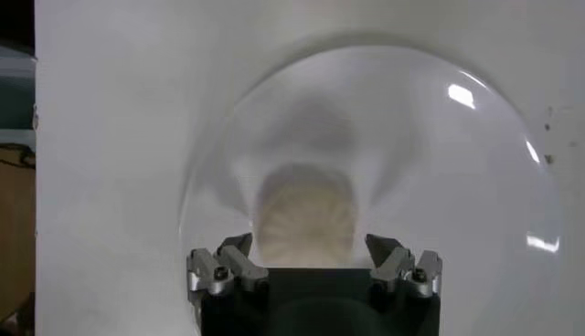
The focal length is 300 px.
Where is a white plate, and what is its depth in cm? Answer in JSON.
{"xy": [372, 112], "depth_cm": 24.9}
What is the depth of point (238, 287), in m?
0.148
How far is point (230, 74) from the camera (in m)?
0.249
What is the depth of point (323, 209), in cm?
25.6
